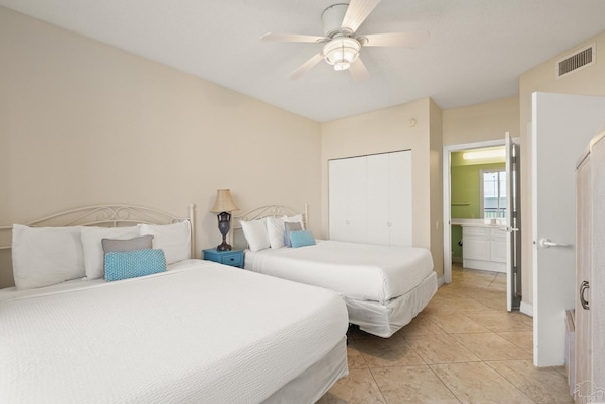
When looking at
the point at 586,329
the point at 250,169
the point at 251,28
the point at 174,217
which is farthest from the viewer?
the point at 250,169

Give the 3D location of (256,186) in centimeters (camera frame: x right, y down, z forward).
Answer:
(-66, -23, 402)

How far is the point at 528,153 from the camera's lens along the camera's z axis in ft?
10.6

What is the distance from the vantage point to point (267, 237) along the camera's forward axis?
3685 millimetres

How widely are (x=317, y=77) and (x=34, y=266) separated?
314 cm

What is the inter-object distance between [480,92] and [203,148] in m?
3.76

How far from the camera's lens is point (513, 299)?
3362mm

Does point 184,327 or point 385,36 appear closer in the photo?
point 184,327

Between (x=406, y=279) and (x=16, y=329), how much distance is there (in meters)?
2.69

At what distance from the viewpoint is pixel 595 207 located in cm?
115

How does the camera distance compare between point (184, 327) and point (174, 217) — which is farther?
point (174, 217)

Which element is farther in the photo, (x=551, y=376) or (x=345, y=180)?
(x=345, y=180)

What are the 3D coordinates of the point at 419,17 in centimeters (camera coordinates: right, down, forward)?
(94, -148, 219)

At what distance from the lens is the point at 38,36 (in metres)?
2.27

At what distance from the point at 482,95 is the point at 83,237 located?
4897mm

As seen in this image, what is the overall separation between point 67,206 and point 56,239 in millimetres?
397

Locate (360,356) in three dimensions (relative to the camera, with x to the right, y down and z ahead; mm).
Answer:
(507, 1351, 2426)

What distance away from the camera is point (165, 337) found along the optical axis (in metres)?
1.25

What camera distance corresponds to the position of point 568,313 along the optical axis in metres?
2.02

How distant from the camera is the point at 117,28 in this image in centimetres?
238

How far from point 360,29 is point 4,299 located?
3171 mm

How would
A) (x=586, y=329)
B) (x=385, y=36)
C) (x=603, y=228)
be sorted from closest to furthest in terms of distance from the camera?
1. (x=603, y=228)
2. (x=586, y=329)
3. (x=385, y=36)

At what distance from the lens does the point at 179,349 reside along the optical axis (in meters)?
1.15
